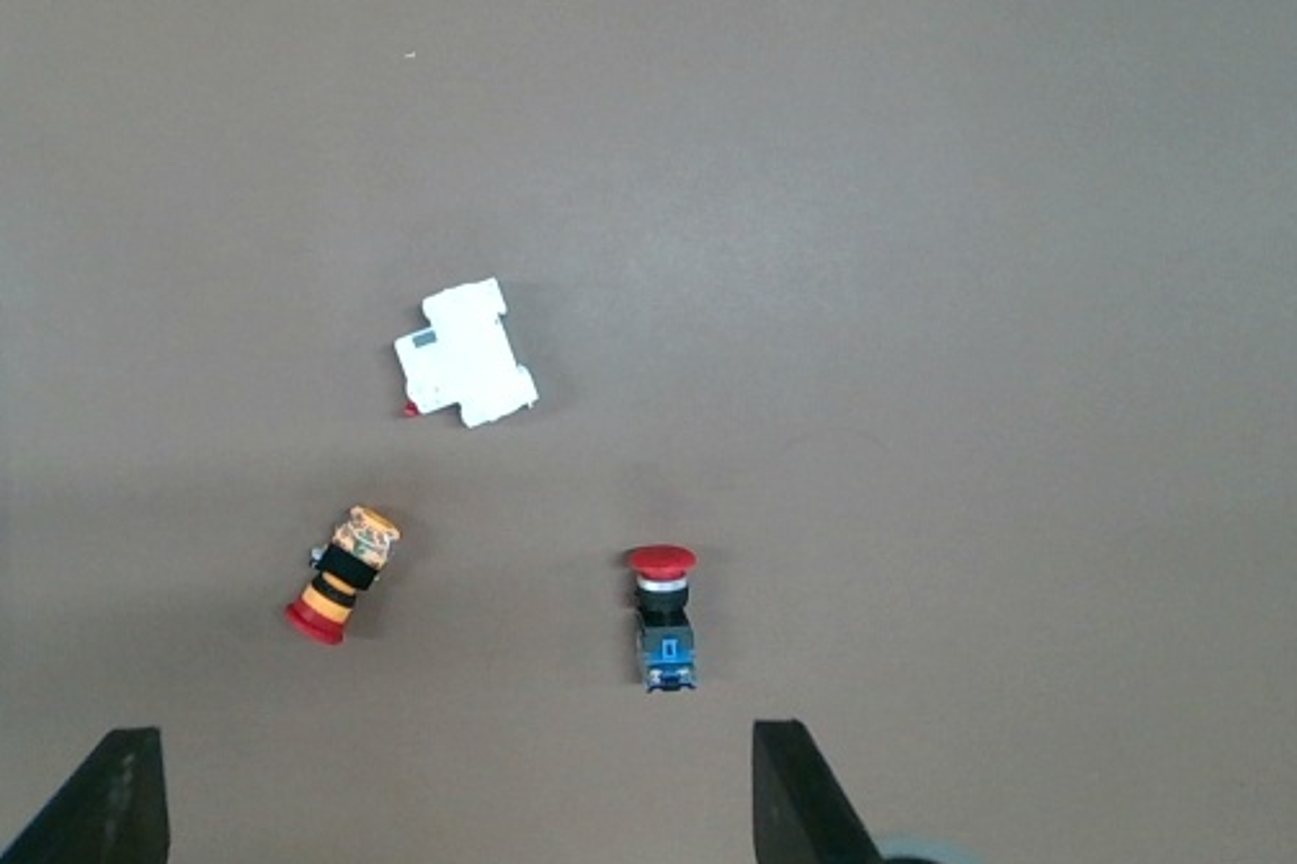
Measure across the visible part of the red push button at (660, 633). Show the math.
Physical size ≈ 8.2 cm
Edges: (660, 545), (660, 689)
Size in pixels = 689 - 545 = 144 px
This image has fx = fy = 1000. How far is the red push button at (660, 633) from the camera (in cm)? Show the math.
Distance from the camera = focal length * physical size / size in pixels = 1000 * 8.2 / 144 = 56.9 cm
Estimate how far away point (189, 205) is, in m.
0.592
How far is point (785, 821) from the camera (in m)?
0.129
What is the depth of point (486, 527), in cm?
59.9
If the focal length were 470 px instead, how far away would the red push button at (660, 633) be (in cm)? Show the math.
Distance from the camera = focal length * physical size / size in pixels = 470 * 8.2 / 144 = 26.8 cm
